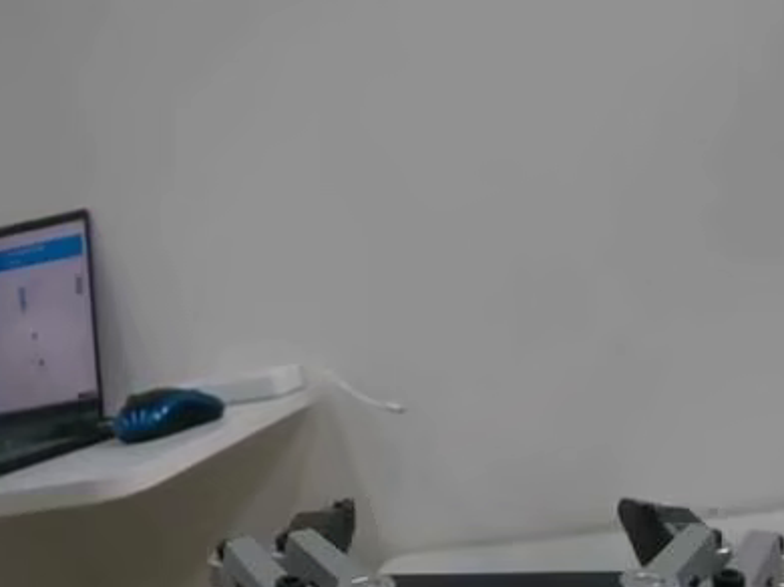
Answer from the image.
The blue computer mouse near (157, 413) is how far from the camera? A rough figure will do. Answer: Estimated at 0.54 m.
